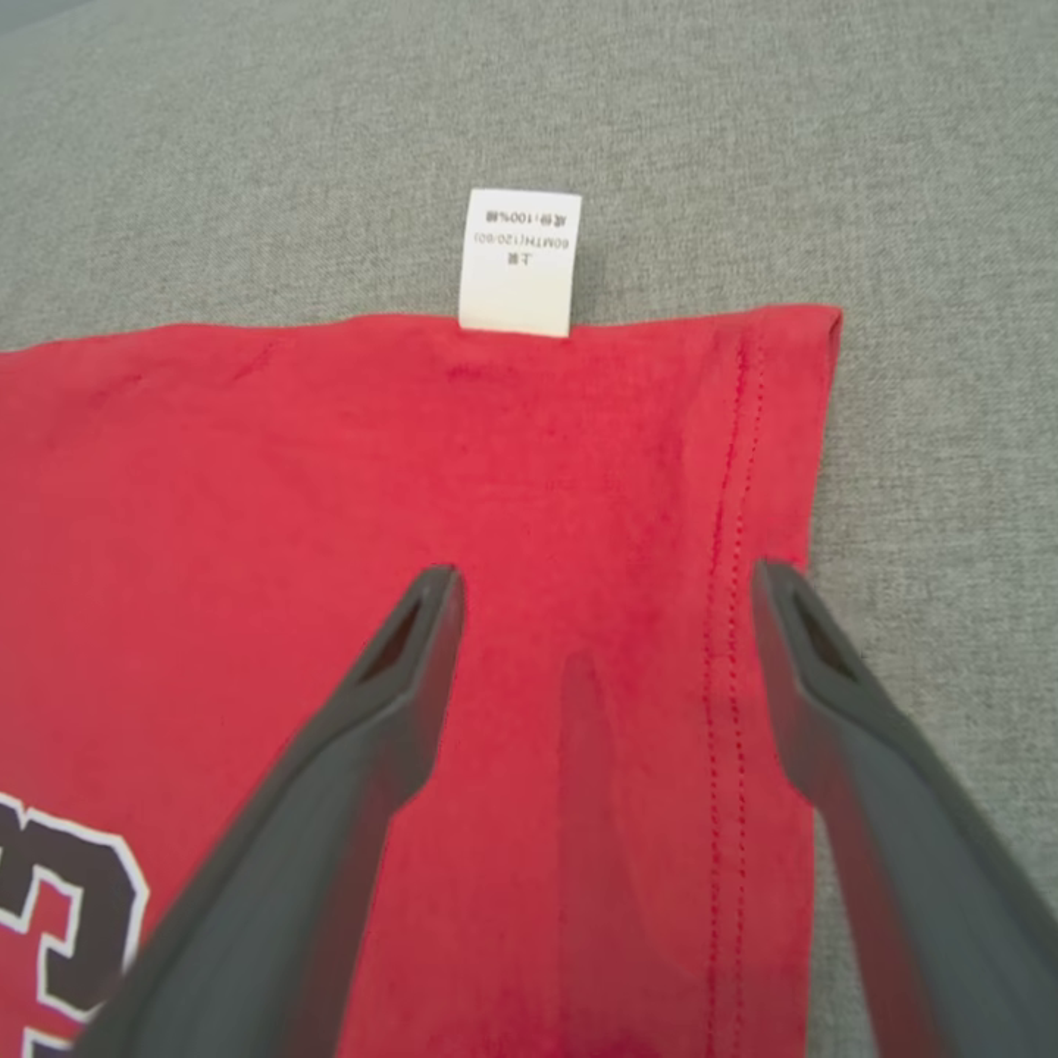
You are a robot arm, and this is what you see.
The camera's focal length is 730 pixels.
Does the label at [519, 262] have a width larger than 6.2 cm?
Answer: no
Judging from the image, how far is the label at [519, 262] from the red cloth at [225, 470]? Roughly is fine.
Answer: about 9 cm
